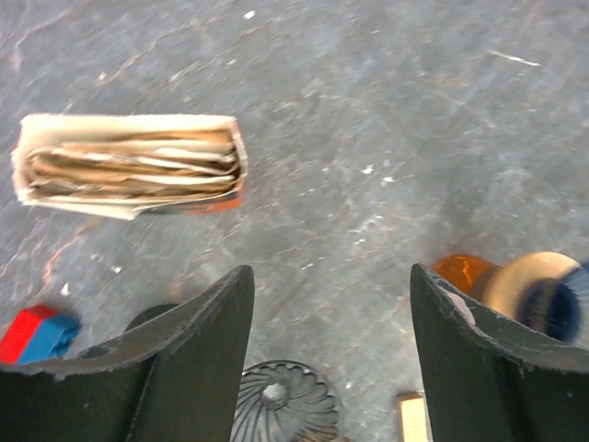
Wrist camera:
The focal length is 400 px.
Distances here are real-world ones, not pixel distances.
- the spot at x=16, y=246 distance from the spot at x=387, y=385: 38 cm
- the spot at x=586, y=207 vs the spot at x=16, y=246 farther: the spot at x=586, y=207
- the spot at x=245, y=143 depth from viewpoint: 41 cm
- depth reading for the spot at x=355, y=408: 41 cm
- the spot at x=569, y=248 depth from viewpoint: 44 cm
